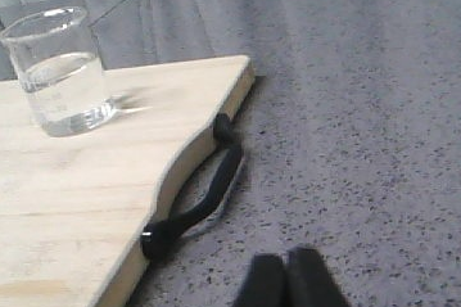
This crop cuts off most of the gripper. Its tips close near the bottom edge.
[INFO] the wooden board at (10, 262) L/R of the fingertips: left
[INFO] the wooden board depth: 25 cm
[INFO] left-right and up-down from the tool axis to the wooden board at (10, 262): left 11 cm / down 7 cm
